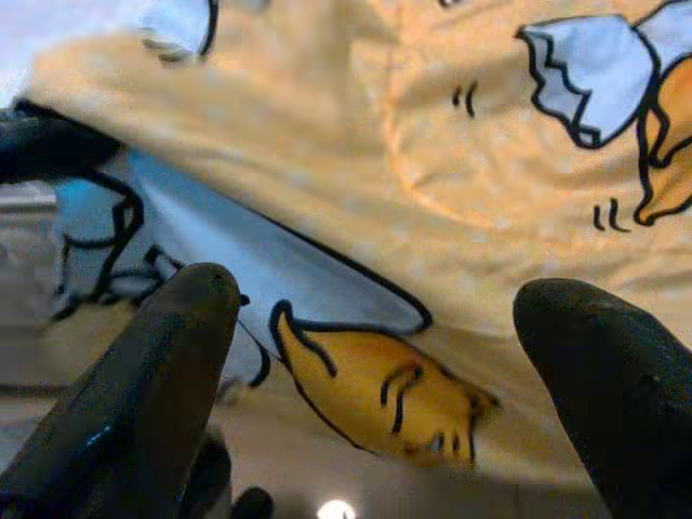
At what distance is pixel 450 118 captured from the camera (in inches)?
12.31

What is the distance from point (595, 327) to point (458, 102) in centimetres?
27.4

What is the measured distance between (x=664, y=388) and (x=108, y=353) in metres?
0.081

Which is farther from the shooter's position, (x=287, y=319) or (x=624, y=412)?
(x=287, y=319)

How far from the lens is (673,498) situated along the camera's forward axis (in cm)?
6.2

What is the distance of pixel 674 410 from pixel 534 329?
0.119 feet

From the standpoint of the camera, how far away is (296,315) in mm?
246

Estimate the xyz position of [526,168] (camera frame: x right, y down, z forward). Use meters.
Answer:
(0.123, -0.061, 0.302)

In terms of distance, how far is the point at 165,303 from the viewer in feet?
0.254

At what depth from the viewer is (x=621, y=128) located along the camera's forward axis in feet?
1.001

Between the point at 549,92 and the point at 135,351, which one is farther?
the point at 549,92

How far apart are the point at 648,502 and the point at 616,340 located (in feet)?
0.077

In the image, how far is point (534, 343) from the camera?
97 mm

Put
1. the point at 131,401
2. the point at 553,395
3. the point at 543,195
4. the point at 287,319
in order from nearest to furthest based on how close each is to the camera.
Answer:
the point at 131,401 → the point at 553,395 → the point at 287,319 → the point at 543,195

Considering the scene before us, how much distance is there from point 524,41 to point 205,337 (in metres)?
0.342

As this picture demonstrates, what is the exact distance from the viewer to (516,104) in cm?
31.5

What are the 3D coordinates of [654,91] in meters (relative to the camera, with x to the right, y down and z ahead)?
(0.215, -0.116, 0.307)

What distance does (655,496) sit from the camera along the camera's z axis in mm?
64

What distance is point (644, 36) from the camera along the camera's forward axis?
32.0cm

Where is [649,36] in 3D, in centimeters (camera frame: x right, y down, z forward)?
(22.0, -16.0, 31.9)

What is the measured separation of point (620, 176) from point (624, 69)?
3.19 inches

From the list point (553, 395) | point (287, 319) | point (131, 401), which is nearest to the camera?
point (131, 401)

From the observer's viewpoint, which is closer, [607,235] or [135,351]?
[135,351]
